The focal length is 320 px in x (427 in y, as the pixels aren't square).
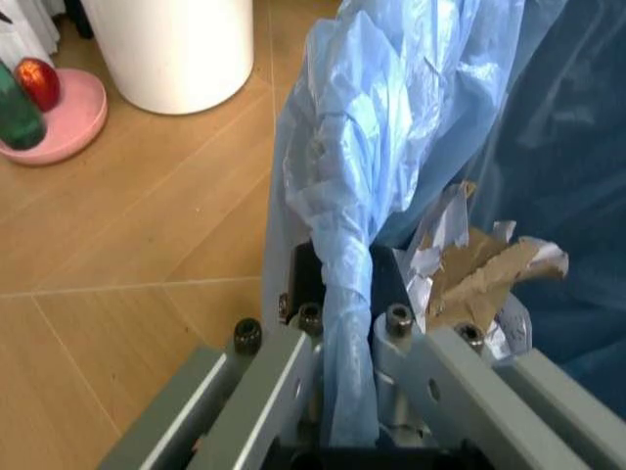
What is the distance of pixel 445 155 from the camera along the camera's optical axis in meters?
0.162

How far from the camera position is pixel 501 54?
5.24 inches

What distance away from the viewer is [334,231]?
91mm

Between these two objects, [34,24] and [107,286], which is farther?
[34,24]

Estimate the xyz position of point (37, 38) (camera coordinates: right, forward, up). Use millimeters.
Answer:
(-587, 677, 317)

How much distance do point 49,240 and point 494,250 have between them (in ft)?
2.185

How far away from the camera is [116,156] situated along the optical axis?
63.7 cm

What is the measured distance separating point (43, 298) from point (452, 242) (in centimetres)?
60.0

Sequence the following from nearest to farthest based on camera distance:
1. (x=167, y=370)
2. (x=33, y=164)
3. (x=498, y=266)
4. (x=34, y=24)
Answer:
(x=498, y=266)
(x=167, y=370)
(x=33, y=164)
(x=34, y=24)

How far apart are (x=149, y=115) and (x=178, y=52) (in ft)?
0.484

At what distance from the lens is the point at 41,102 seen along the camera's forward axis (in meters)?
0.641

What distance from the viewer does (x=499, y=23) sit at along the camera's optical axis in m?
0.130

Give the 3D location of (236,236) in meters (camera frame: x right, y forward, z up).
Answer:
(-0.136, 0.578, -0.001)

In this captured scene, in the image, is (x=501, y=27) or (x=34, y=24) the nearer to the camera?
(x=501, y=27)

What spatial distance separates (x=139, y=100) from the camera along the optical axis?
681 millimetres

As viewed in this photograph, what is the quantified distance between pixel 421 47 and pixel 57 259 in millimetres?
631

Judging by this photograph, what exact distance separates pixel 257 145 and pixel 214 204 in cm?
14.3

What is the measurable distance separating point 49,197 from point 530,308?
2.418 feet

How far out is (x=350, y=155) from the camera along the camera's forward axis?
9.0 centimetres

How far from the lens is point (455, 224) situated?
0.621 feet

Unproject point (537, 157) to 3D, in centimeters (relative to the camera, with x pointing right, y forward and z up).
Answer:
(12.8, 17.7, 3.3)

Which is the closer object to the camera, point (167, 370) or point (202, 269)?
point (167, 370)

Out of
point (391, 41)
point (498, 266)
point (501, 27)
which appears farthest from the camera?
point (498, 266)
